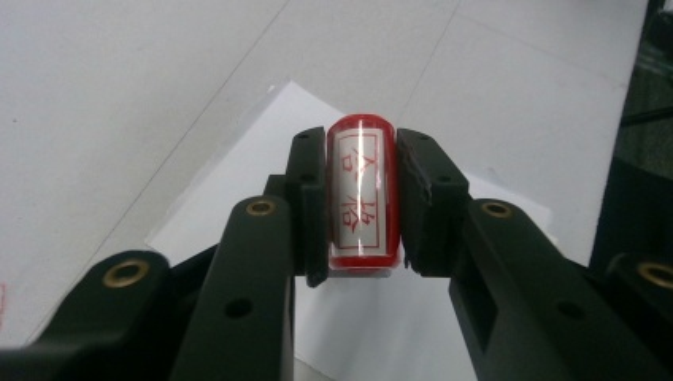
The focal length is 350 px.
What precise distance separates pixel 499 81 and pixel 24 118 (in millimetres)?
250

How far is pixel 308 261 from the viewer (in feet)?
0.29

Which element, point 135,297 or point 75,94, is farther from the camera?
point 75,94

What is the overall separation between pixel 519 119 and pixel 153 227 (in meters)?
0.19

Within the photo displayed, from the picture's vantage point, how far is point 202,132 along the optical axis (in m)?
0.17

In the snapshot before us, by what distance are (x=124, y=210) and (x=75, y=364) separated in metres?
0.13

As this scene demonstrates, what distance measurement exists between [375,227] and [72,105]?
0.17 m

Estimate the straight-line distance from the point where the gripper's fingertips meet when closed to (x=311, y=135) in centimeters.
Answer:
1.8

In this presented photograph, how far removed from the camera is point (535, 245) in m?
0.07

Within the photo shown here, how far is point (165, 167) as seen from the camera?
6.52 inches

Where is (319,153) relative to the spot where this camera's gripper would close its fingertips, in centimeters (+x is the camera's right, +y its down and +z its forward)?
(-1.0, -0.6, -0.9)

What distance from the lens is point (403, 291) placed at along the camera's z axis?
0.492 feet

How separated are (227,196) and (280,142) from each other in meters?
0.04

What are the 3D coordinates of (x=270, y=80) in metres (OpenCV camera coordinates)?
(-0.036, -0.059, 0.185)

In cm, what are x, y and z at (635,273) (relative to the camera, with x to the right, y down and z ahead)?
(5.4, 1.5, 6.2)

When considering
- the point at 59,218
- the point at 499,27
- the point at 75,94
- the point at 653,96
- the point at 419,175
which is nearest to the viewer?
the point at 419,175

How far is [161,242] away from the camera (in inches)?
6.02

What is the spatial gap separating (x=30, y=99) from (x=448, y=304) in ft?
0.75

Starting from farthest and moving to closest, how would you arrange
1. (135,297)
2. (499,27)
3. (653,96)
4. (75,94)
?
(653,96) > (499,27) > (75,94) > (135,297)

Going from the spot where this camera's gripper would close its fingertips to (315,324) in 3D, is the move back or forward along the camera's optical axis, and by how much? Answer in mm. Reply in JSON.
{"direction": "forward", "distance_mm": 36}

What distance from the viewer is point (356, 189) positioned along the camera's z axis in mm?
102

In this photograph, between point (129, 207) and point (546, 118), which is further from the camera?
point (546, 118)

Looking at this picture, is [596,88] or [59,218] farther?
[596,88]

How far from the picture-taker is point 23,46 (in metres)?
0.19

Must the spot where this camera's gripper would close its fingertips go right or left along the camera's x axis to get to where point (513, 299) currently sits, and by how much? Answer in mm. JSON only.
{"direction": "right", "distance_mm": 25}

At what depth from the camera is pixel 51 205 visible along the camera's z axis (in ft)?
0.51

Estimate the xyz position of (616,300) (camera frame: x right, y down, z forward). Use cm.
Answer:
(5.1, 2.0, 6.2)
